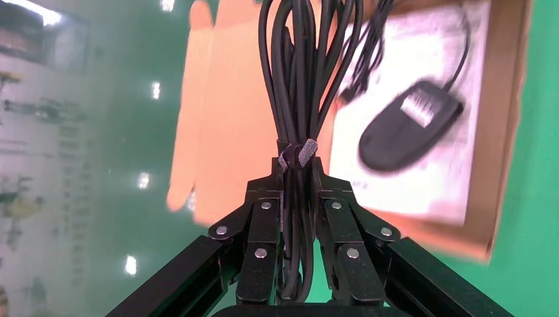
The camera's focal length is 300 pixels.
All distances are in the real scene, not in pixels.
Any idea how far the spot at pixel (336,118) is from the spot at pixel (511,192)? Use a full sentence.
The distance separating the spot at pixel (336,118) and the spot at pixel (511,192) is roughly 7.0 in.
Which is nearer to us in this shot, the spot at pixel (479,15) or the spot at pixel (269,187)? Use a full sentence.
Between the spot at pixel (269,187) and the spot at pixel (479,15), the nearer to the camera turns out to be the spot at pixel (269,187).
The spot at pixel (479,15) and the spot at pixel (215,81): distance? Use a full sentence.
The 3D distance between the spot at pixel (479,15) and the spot at pixel (215,81) comes to 13.1 in.
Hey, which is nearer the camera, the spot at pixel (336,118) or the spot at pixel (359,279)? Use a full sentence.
Of the spot at pixel (336,118) and the spot at pixel (359,279), the one in front from the camera's view is the spot at pixel (359,279).
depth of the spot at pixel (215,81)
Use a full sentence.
The spot at pixel (215,81) lies at roughly 17.9 in from the camera.
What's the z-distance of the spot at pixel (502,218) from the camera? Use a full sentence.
The scene depth at the spot at pixel (502,218) is 9.7 in.
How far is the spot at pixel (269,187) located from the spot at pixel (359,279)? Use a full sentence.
A straight line from the spot at pixel (269,187) to the spot at pixel (359,279) would be 2.5 in long.
